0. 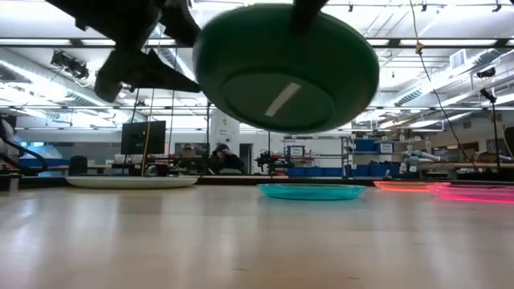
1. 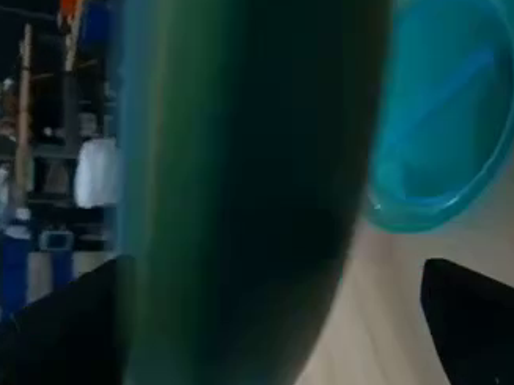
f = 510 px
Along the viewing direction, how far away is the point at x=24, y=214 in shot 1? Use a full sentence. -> The photo places the point at x=24, y=214 in shot 1 at a depth of 299.6 cm.
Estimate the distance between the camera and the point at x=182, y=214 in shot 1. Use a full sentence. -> Relative to the camera, the point at x=182, y=214 in shot 1 sits at a depth of 7.7 cm.
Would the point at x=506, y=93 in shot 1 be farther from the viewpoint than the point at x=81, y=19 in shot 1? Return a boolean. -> False
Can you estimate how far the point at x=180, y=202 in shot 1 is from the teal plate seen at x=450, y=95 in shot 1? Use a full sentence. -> The real-world distance between the teal plate seen at x=450, y=95 in shot 1 and the point at x=180, y=202 in shot 1 is approximately 23.7 cm.
